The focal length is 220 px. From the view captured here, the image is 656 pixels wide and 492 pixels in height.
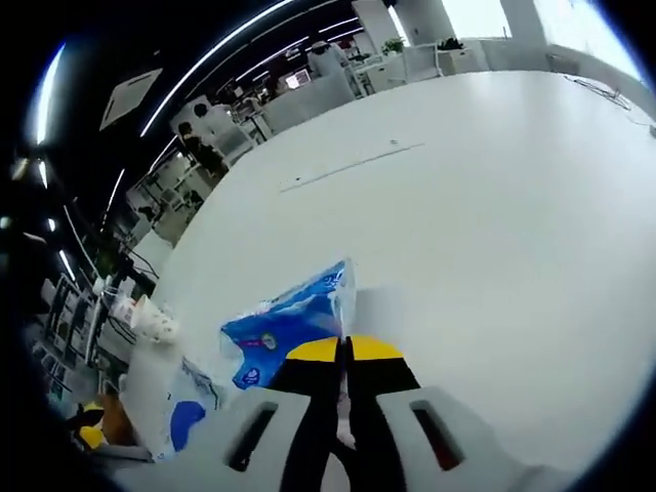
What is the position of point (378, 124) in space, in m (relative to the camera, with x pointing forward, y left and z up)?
(0.514, -0.108, 0.308)

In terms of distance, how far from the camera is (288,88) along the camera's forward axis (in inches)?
90.52

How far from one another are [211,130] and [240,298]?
3.787m

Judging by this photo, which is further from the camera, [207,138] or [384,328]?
[207,138]

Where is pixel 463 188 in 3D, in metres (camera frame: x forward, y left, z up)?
(0.249, -0.168, 0.069)

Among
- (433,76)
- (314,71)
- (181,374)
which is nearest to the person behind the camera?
(181,374)

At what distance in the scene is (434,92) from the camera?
56.0cm

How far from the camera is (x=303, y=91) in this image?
2.934 feet

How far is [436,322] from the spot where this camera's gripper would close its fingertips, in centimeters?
8.5

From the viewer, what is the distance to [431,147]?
0.344m

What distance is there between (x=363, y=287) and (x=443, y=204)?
0.473 feet

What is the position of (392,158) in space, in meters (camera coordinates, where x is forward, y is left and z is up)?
(0.371, -0.099, 0.150)

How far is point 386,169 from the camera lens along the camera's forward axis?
1.154ft

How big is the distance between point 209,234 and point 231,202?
0.428 feet

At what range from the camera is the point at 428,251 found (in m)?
0.217

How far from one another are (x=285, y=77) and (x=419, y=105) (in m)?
3.132

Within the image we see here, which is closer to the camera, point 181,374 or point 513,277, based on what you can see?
point 513,277

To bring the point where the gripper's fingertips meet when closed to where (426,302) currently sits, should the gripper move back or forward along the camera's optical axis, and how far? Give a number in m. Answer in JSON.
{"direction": "forward", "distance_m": 0.055}

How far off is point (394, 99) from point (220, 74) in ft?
14.382

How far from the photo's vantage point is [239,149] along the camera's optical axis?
2.658 m

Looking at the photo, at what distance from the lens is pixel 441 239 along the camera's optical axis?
0.218 metres

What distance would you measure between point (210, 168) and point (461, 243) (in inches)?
160.97

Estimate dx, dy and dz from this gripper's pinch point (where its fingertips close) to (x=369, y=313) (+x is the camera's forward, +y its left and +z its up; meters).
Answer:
(0.074, -0.019, -0.016)

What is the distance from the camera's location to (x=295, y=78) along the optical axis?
2.636 meters

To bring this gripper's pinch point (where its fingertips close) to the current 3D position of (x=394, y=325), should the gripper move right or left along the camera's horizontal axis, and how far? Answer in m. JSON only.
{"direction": "right", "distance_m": 0.040}

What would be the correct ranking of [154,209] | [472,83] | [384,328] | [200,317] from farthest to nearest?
[154,209] > [472,83] > [200,317] > [384,328]

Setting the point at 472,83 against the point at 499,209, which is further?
the point at 472,83
